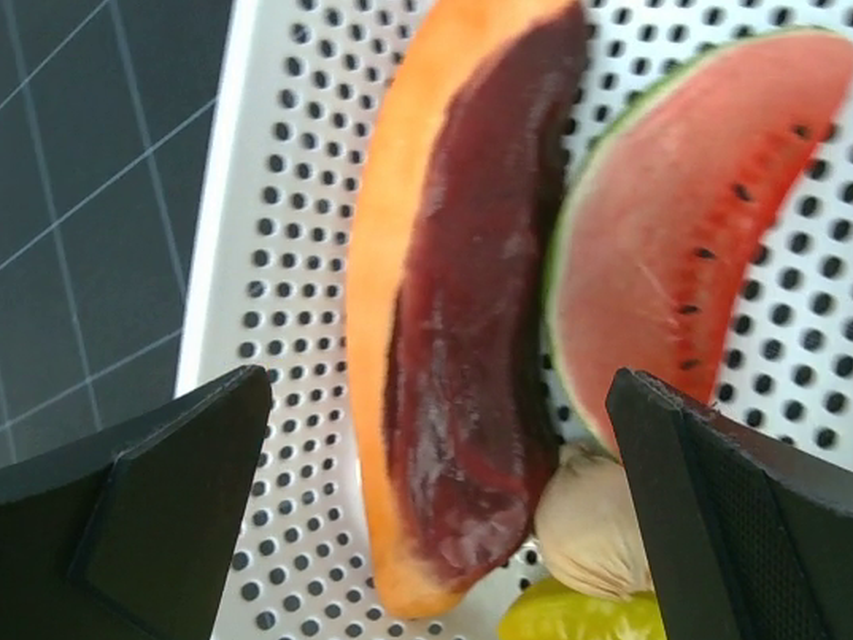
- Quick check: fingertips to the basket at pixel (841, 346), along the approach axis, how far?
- ~3.4 cm.
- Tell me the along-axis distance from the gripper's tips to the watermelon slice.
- ~6.4 cm.
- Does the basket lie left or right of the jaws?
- Right.
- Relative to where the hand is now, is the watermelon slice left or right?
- Right.
